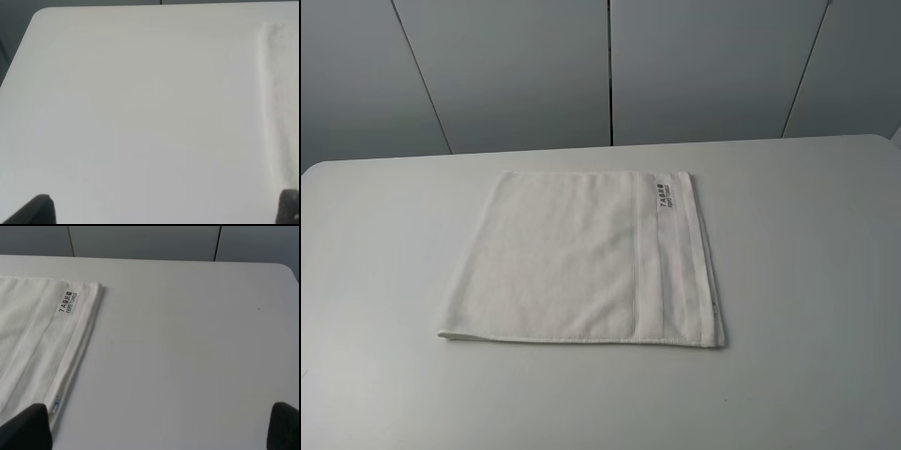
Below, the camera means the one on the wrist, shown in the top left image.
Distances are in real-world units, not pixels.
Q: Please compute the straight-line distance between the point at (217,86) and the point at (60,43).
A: Around 11.4 inches
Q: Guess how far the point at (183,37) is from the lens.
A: Around 24.0 inches
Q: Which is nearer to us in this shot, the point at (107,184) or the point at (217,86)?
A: The point at (107,184)
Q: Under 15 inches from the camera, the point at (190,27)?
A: No
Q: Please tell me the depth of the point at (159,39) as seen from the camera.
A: Around 23.9 inches
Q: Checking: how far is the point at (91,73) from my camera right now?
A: Around 22.0 inches
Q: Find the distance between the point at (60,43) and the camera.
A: Around 24.1 inches
